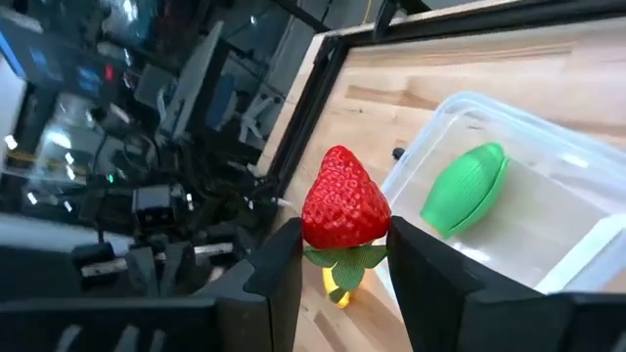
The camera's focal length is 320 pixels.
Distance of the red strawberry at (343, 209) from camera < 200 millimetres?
Yes.
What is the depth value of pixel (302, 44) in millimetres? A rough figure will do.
3079
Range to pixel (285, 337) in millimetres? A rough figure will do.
74
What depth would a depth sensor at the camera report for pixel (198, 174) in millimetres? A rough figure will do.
557
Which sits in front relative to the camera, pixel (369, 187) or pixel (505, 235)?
pixel (369, 187)
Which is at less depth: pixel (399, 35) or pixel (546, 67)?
pixel (546, 67)
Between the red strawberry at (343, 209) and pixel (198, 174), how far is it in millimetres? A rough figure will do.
509
